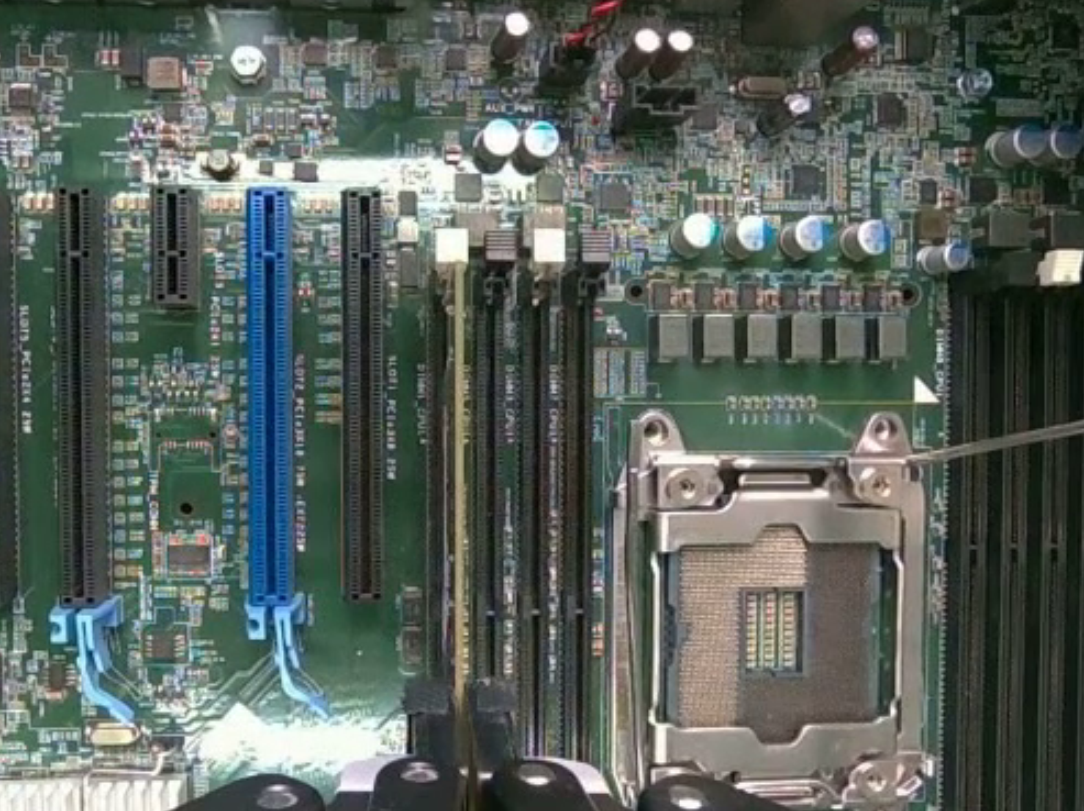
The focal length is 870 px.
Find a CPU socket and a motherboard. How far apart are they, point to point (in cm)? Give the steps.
CPU socket: at (770, 570), depth ≈ 20.1 cm
Motherboard: at (363, 354), depth ≈ 19.4 cm
Difference across the image ≈ 10.6 cm
Depth difference = 20.1 - 19.4 = 0.7 cm
Total distance = sqrt(difference across the image^2 + depth difference^2) = sqrt(10.6^2 + 0.7^2) = 10.6 cm
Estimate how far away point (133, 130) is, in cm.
19.2
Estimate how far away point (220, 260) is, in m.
0.19
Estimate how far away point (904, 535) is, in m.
0.20
